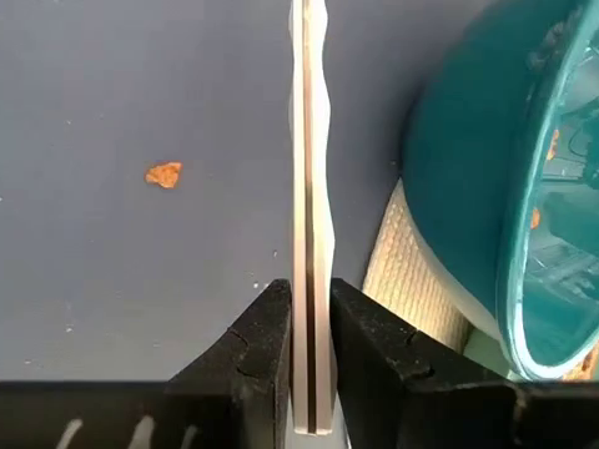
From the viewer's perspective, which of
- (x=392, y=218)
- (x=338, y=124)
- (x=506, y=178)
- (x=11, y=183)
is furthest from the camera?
(x=392, y=218)

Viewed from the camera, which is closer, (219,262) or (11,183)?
(11,183)

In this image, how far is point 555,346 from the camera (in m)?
0.172

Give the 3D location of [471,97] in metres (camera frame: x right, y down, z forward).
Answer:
(0.052, -0.039, 0.128)

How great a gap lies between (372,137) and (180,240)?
87 millimetres

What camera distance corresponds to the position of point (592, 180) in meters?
0.214

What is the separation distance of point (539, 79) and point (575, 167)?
5.21 inches

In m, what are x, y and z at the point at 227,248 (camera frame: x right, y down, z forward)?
(-0.025, 0.008, 0.138)

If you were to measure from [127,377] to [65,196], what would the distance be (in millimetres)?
65

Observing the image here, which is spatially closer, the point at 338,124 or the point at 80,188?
the point at 80,188

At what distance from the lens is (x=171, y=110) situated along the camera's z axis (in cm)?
11.0

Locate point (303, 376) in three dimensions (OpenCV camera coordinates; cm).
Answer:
(0.1, 3.3, 8.7)

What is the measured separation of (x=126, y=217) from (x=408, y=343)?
0.082m

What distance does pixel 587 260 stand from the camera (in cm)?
20.7

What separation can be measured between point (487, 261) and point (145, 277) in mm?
104

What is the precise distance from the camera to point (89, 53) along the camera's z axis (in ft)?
0.304

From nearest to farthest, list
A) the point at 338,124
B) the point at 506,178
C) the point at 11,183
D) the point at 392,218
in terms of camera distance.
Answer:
the point at 11,183, the point at 506,178, the point at 338,124, the point at 392,218

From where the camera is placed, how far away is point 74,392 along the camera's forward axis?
0.033 m

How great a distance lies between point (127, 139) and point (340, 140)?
79mm

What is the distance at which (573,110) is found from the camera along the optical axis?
20.6 centimetres

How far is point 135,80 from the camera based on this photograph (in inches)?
3.99

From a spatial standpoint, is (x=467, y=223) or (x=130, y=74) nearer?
(x=130, y=74)

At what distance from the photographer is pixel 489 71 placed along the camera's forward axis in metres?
0.124
